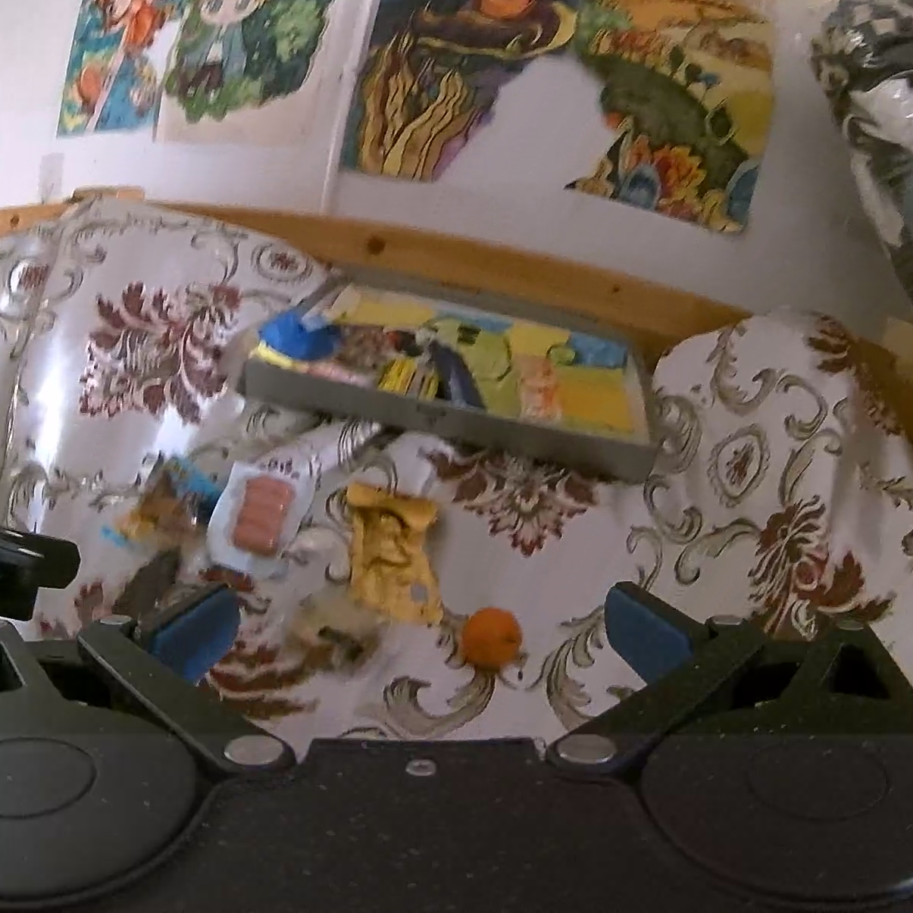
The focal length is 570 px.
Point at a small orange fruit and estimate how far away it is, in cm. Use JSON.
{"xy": [492, 637], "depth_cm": 31.1}
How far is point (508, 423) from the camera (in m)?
0.430
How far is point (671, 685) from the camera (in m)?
0.068
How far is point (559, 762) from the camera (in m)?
0.053
